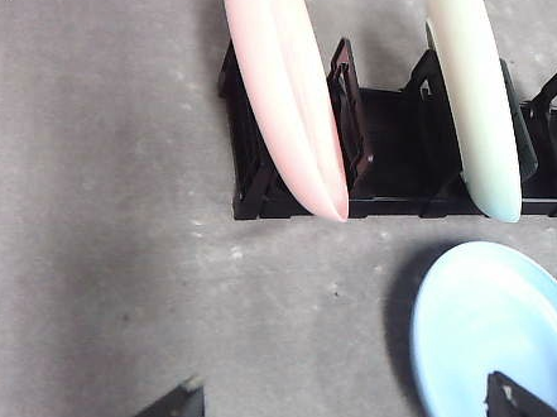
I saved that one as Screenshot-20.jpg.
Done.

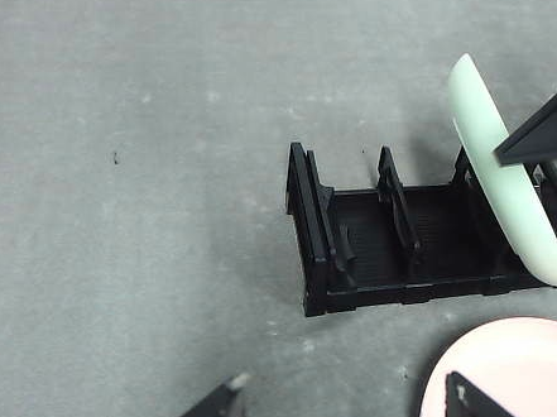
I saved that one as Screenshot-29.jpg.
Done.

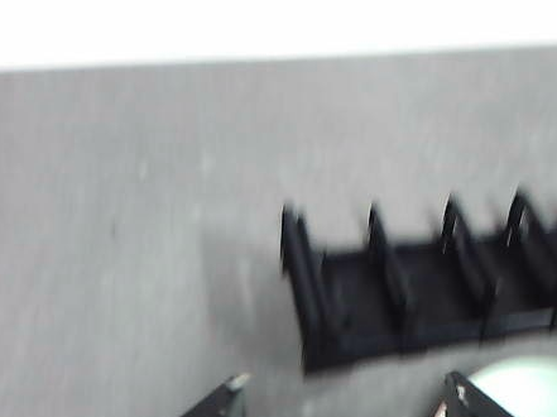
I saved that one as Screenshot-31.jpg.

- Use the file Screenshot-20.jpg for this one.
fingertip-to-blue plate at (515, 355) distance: 37 cm.
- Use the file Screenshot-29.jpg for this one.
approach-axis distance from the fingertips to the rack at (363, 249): 36 cm.
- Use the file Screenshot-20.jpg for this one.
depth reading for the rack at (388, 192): 46 cm.
